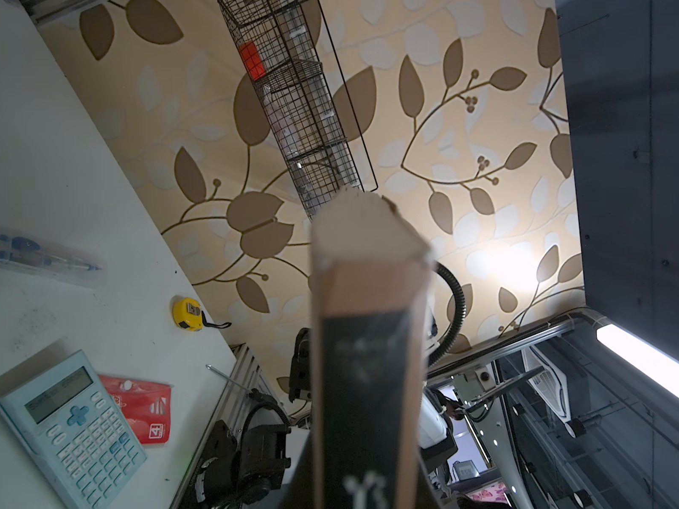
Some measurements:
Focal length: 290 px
What distance is the spot at (x=223, y=24) from the camera at? Answer in a sentence. The z-distance from the camera to the spot at (x=223, y=24) is 0.565 m.
depth from camera for the spot at (x=171, y=174)
Answer in a sentence. The spot at (x=171, y=174) has a depth from the camera of 0.647 m.
From where the camera stands, is the spot at (x=188, y=74) or the spot at (x=83, y=209) closer? Answer in a sentence. Between the spot at (x=83, y=209) and the spot at (x=188, y=74), the nearer to the camera turns out to be the spot at (x=83, y=209).
What's the 3D distance the spot at (x=223, y=24) to the spot at (x=422, y=219)? Answer in a sentence. The distance from the spot at (x=223, y=24) to the spot at (x=422, y=219) is 0.549 m.
what's the real distance the spot at (x=461, y=41) to the spot at (x=171, y=174)
Answer in a sentence. distance from the spot at (x=461, y=41) to the spot at (x=171, y=174) is roughly 0.669 m
closer one? the spot at (x=427, y=415) / the spot at (x=422, y=219)
Answer in a sentence. Of the spot at (x=427, y=415) and the spot at (x=422, y=219), the lower depth value goes to the spot at (x=427, y=415).
how far apart the spot at (x=427, y=415) and the spot at (x=83, y=209)
Answer in a sentence. The actual distance between the spot at (x=427, y=415) and the spot at (x=83, y=209) is close to 0.594 m.
